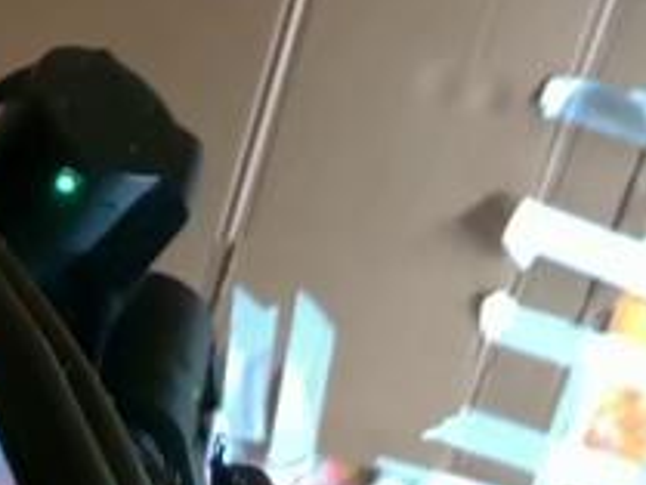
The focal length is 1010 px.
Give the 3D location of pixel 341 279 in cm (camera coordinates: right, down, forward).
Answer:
(1.7, 3.8, 111.3)

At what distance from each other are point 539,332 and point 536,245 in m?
0.102

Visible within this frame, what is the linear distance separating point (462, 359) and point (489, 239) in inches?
5.64

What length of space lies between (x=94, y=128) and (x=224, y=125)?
0.740 m

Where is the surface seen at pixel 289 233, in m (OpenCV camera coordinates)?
(-0.039, -0.011, 1.091)

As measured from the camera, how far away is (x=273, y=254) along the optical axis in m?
1.097

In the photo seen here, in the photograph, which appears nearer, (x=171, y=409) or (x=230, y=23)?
(x=171, y=409)

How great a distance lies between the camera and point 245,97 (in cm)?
103.7

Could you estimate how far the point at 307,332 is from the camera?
113.1 cm

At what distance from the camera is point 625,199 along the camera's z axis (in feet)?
3.646

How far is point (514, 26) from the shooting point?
1039mm

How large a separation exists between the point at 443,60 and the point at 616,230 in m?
0.268

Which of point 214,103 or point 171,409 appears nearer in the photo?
point 171,409

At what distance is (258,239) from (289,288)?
2.62 inches

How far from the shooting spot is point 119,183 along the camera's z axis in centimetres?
31.2

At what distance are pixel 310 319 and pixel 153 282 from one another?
73.2 centimetres

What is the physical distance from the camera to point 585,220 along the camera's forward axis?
1.115 m

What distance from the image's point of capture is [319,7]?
1.014m

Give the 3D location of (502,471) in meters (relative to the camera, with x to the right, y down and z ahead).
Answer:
(0.200, 0.259, 1.212)

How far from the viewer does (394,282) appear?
112.0 centimetres
